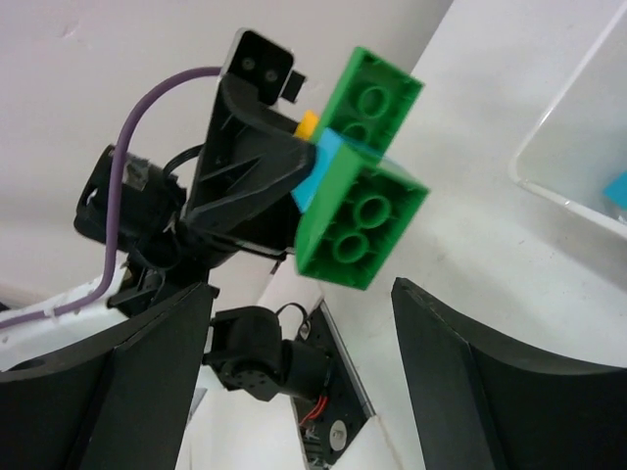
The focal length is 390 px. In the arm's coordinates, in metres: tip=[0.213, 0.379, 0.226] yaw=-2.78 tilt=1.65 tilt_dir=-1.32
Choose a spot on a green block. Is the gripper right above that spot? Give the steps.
Green block: at (373, 97)
Going straight down, the gripper lands at: (597, 412)
Error right in the image ≈ 0.059 m, after correcting for the viewing angle (in raw pixels, the point is left of the landing spot)
Error up in the image ≈ 0.058 m
Image right, in the arm's axes = (cos(yaw), sin(yaw)) = (cos(-2.78), sin(-2.78)) = (-0.935, -0.354)
Image up, in the arm's axes = (-sin(yaw), cos(yaw)) = (0.354, -0.935)
Move = error right · image right + error up · image up = 0.059 · (-0.935, -0.354) + 0.058 · (0.354, -0.935) = (-0.035, -0.075) m
New position = tip + move = (0.213, 0.379) + (-0.035, -0.075) = (0.178, 0.304) m
Distance to move = √((-0.035)² + (-0.075)²) = 0.083 m
Lined up (within 0.02 m)? 0.083 ≥ 0.02, so no
